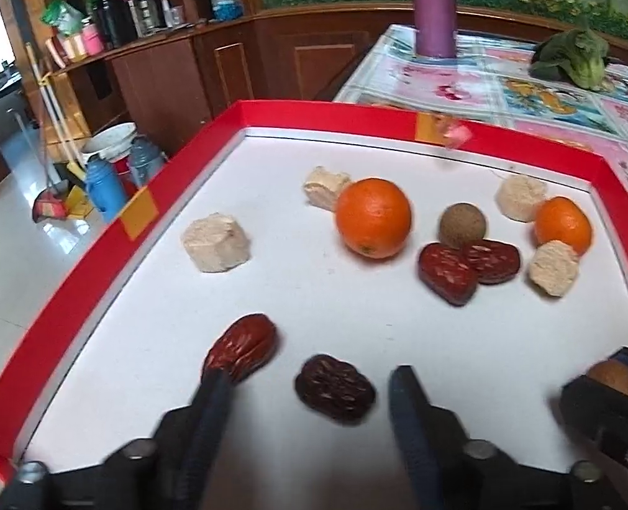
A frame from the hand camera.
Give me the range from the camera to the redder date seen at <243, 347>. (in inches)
5 in
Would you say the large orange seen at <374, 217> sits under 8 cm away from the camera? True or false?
false
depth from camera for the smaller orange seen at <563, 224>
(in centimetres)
15 cm
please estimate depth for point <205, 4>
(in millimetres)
1223 mm
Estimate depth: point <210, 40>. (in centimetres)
121 cm
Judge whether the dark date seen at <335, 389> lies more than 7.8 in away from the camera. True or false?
false
